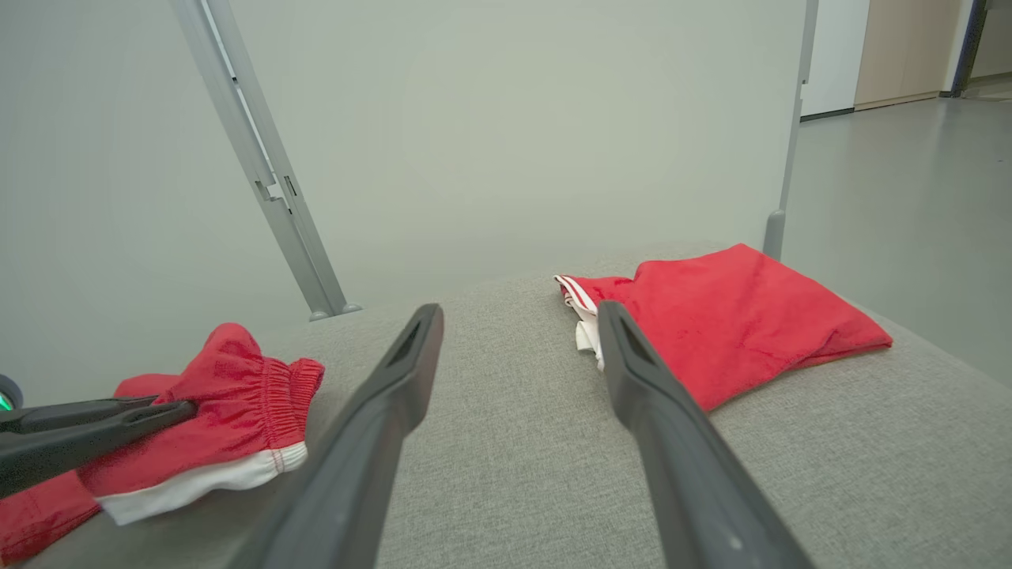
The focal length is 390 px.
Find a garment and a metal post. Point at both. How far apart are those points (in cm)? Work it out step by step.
Garment: pixel (237, 445), depth ≈ 21.6 cm
Metal post: pixel (216, 46), depth ≈ 57.5 cm
Difference in the image plane ≈ 54.0 cm
Depth difference = 57.5 - 21.6 = 35.9 cm
Straight-line distance = sqrt(difference in the image plane^2 + depth difference^2) = sqrt(54.0^2 + 35.9^2) = 64.8 cm
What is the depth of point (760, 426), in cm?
24.2
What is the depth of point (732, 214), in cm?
83.3
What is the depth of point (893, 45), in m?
2.767
